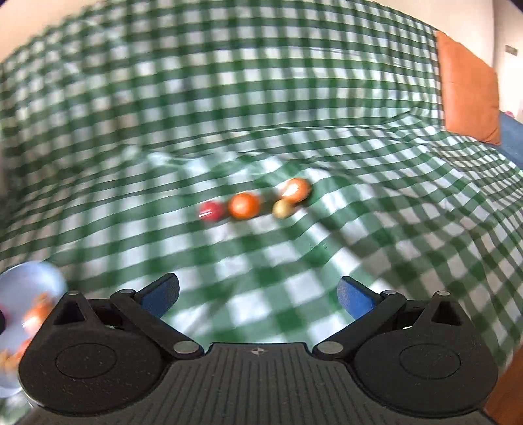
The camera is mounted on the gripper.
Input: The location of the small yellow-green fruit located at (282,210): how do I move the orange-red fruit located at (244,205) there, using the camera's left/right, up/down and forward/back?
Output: right: 0.051 m, down: 0.006 m and forward: 0.008 m
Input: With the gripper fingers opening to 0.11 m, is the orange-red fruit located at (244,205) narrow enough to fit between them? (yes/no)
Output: yes
